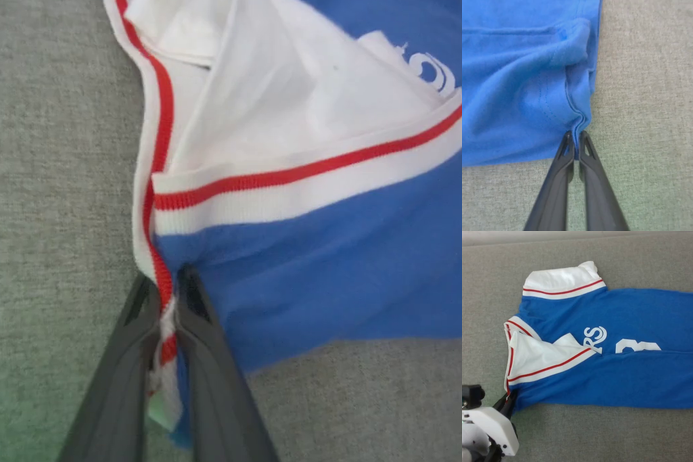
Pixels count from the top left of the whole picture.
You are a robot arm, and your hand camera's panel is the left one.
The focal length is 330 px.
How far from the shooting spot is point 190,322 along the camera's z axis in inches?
2.99

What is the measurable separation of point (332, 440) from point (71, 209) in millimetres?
116

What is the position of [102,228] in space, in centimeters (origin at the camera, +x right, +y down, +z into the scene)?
(-3.9, -0.1, 9.8)

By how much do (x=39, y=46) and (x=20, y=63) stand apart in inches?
0.41

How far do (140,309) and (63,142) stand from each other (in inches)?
2.37

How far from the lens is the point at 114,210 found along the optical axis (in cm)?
10.1

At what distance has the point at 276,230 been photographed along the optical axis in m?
0.112

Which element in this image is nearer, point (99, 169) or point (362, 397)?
point (99, 169)

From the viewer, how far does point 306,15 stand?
140mm

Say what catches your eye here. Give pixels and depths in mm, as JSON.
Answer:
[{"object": "garment", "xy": [392, 261], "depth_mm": 134}]

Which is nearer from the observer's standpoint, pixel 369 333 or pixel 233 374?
pixel 233 374

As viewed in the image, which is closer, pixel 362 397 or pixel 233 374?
pixel 233 374

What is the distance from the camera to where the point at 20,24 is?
0.106 metres

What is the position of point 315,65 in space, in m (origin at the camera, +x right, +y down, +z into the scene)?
(0.033, -0.066, 0.137)

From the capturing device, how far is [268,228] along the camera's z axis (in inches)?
4.35

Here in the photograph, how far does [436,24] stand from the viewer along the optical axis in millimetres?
216

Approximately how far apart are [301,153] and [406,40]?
0.408 feet

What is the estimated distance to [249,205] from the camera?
0.356ft
